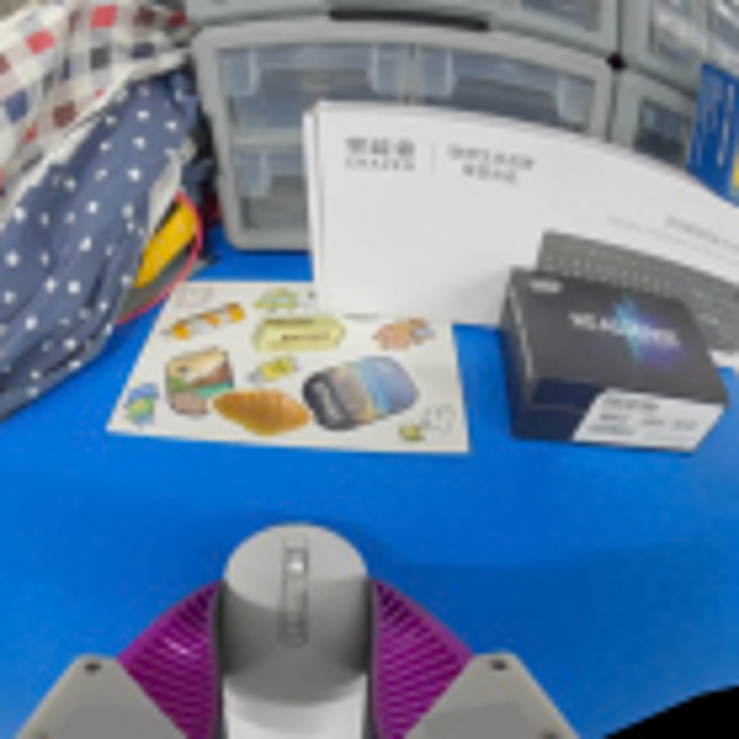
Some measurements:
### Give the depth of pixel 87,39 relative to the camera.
approximately 0.228 m

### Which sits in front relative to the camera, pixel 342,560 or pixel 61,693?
pixel 61,693

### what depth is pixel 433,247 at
approximately 0.274 m

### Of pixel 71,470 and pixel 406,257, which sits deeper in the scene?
pixel 406,257

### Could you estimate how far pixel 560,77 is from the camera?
approximately 0.237 m

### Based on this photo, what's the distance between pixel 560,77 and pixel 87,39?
approximately 0.331 m

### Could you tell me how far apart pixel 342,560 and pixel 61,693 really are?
approximately 0.097 m

